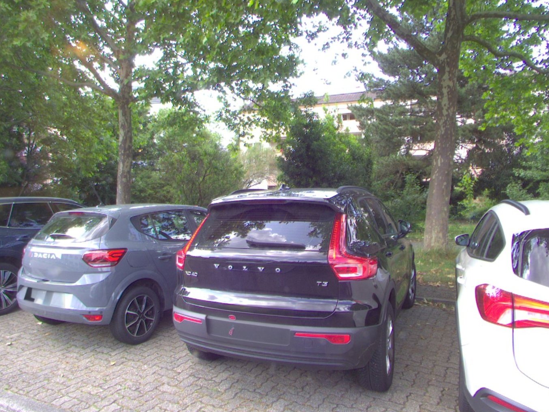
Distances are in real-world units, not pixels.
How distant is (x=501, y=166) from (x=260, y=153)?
53.8 feet

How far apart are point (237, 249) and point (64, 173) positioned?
27694mm

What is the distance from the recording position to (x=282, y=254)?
2.84 m

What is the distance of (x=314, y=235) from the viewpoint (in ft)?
9.59

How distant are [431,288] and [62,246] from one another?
5.54 meters

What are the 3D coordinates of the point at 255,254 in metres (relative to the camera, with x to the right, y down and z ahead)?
(-0.14, 0.34, 2.90)

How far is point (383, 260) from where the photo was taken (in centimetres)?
319

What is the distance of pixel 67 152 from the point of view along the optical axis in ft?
77.2

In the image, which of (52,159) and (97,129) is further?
(52,159)

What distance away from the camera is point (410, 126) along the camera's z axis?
72.5 feet

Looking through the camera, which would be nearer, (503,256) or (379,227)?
(503,256)

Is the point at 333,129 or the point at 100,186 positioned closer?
the point at 333,129

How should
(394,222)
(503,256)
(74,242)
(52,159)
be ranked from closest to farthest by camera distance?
1. (503,256)
2. (74,242)
3. (394,222)
4. (52,159)

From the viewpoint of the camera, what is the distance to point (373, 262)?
292 cm

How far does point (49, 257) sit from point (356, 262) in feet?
10.7

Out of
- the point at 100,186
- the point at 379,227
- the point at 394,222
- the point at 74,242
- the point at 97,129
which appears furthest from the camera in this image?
the point at 100,186

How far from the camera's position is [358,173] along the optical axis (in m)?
15.5

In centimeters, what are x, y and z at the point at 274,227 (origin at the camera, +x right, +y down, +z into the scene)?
(0, 16, 299)

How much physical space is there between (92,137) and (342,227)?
22604mm

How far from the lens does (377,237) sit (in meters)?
3.36

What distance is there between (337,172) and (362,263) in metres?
13.5

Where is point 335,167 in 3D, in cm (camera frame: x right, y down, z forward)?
(253, -153, 1673)

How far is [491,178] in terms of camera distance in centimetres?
2543
